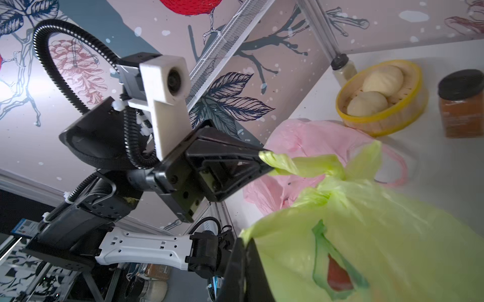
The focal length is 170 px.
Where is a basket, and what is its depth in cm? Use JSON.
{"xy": [407, 102], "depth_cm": 33.1}
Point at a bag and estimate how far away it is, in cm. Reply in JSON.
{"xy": [300, 139], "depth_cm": 55.0}
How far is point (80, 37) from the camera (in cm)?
13.8
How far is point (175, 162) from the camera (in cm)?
15.2
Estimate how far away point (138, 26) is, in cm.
49.6
